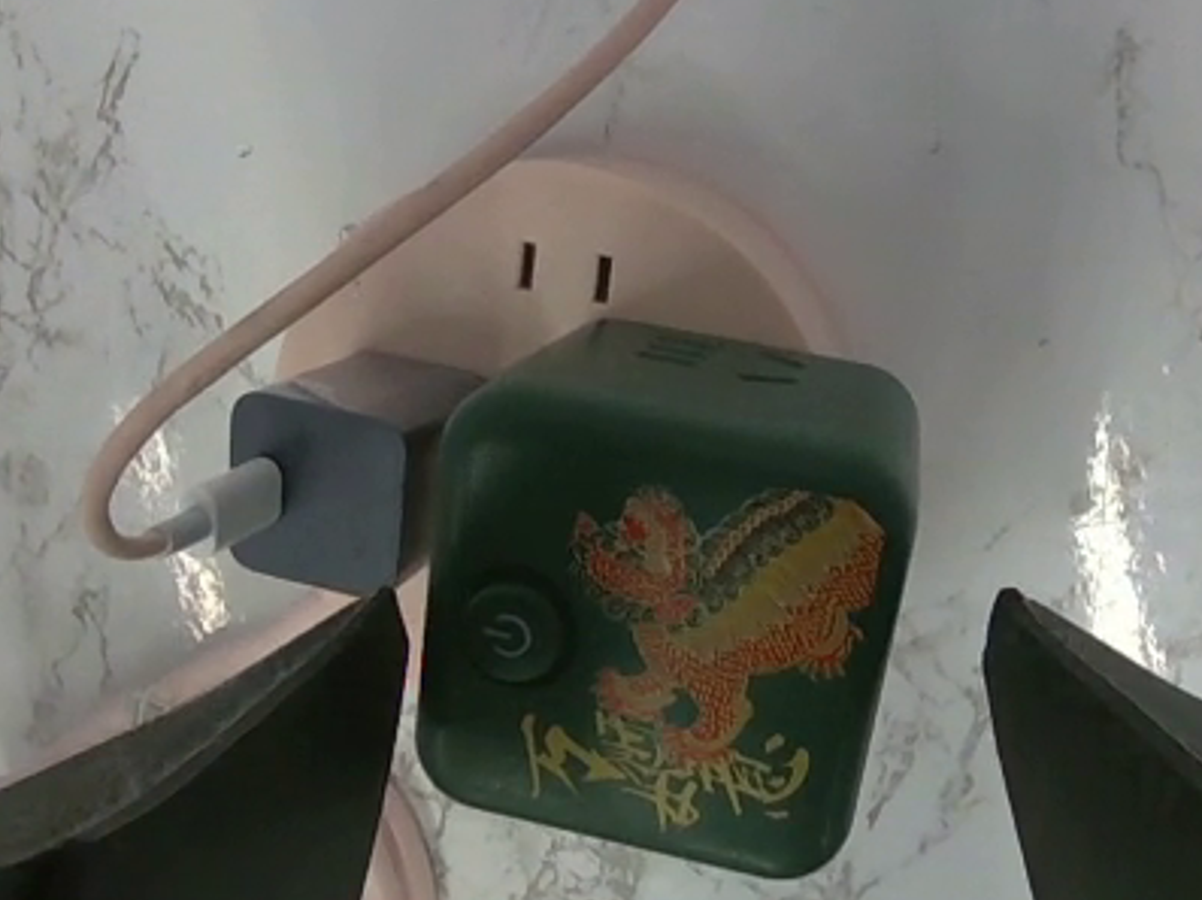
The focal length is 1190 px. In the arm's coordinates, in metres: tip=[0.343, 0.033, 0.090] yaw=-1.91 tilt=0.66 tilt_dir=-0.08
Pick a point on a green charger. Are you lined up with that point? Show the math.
Green charger: at (682, 513)
Where the gripper would land, going straight down: (690, 629)
Error right in the picture ~ 0.002 m
Error up in the picture ~ 0.018 m
Picture right, in the arm's axes = (cos(yaw), sin(yaw)) = (cos(-1.91), sin(-1.91)) = (-0.333, -0.943)
Picture up, in the arm's axes = (-sin(yaw), cos(yaw)) = (0.943, -0.333)
Move = error right * picture right + error up * picture up = 0.002 * (-0.333, -0.943) + 0.018 * (0.943, -0.333) = (0.016, -0.008) m
Goal = tip + move = (0.343, 0.033) + (0.016, -0.008) = (0.359, 0.025) m
Length of the move = sqrt(0.016**2 + (-0.008)**2) = 0.018 m
Lined up (within 0.02 m)? 0.018 < 0.02, so yes
